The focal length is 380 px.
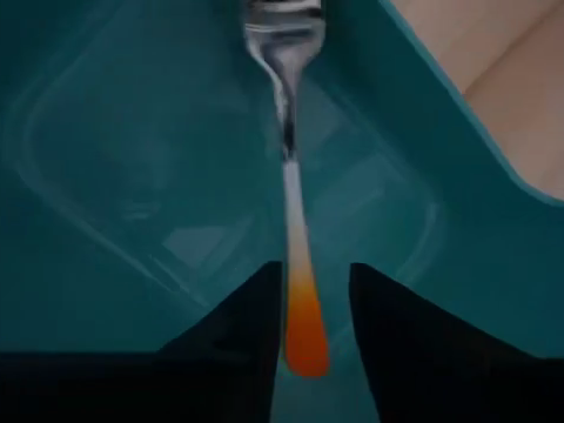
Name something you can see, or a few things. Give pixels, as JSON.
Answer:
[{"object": "orange-handled fork", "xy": [294, 212]}]

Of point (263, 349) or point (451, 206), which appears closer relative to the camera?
point (263, 349)

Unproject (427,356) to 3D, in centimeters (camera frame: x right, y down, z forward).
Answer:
(2.3, 2.3, 6.0)

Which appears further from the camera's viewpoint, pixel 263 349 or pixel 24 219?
pixel 24 219

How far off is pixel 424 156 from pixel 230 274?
0.097 metres

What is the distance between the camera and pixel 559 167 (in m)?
0.200

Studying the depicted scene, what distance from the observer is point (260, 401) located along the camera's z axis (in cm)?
6.7

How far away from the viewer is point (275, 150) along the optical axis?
0.162 m

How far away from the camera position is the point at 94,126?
144mm

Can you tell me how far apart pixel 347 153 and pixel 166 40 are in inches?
3.35

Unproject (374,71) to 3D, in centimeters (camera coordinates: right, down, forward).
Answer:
(3.4, -5.1, 13.8)

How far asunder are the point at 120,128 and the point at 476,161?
5.35 inches

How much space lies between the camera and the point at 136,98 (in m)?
0.145

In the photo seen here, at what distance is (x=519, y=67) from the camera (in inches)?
7.12

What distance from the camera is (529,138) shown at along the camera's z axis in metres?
0.191

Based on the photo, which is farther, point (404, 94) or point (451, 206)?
point (451, 206)

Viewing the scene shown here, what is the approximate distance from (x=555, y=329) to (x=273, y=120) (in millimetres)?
127

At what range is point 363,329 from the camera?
88 millimetres
